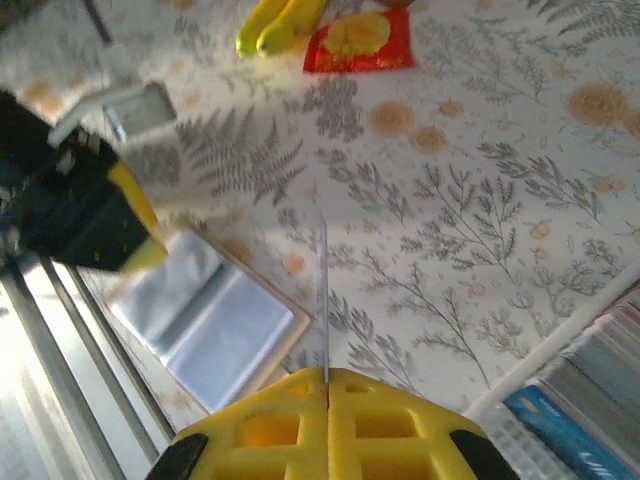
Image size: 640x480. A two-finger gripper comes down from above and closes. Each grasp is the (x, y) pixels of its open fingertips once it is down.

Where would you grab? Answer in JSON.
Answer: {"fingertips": [[308, 289], [342, 286]]}

